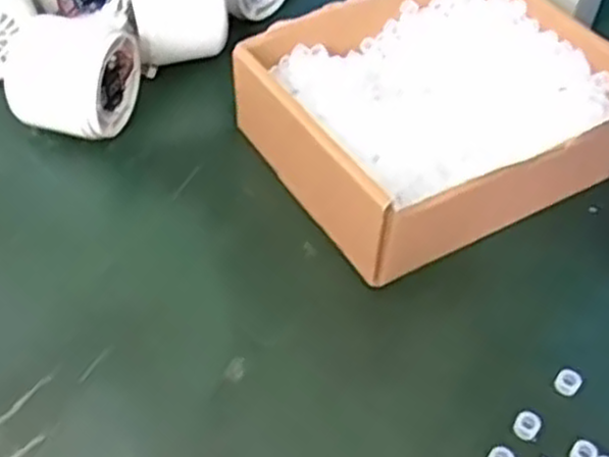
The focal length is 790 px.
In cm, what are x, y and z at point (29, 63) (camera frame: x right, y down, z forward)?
(-14.1, -8.4, 39.5)

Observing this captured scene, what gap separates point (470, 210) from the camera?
0.355 meters

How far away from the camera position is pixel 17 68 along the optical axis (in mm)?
397

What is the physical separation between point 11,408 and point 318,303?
0.135 meters

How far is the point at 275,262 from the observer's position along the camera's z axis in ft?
1.222

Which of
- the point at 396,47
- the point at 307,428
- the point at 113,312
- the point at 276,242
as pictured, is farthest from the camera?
the point at 396,47

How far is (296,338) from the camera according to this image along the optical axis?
342 mm

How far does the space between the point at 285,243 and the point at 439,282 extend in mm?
74

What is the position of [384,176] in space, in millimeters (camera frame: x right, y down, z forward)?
(37, -24, 368)

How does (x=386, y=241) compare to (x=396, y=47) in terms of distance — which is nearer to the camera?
(x=386, y=241)

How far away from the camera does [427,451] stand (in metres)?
0.312

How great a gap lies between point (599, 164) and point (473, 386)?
13.6 cm

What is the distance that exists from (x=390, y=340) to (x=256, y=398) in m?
0.064

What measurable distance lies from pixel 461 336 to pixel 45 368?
0.176 metres

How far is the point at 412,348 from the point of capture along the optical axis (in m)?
0.342

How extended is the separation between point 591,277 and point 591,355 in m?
0.041

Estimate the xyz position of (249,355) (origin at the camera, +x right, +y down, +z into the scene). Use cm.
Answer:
(-2.3, 5.3, 33.5)

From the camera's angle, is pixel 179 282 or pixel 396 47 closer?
pixel 179 282

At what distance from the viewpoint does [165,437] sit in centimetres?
30.6

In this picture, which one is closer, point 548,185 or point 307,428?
point 307,428

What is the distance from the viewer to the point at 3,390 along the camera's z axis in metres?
0.315

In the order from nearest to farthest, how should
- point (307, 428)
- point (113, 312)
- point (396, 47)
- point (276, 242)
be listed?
point (307, 428) → point (113, 312) → point (276, 242) → point (396, 47)

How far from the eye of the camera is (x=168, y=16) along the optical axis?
436 mm
